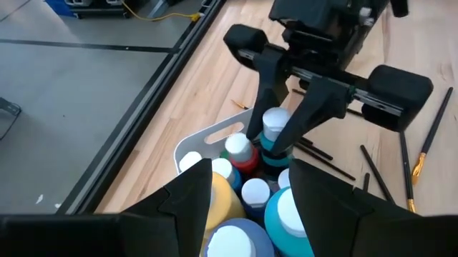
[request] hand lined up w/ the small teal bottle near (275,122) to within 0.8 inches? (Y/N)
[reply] N
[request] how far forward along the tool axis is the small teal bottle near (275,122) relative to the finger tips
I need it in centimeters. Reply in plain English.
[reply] The fingertips would come level with the small teal bottle near (275,122) after a forward move of 10.4 centimeters.
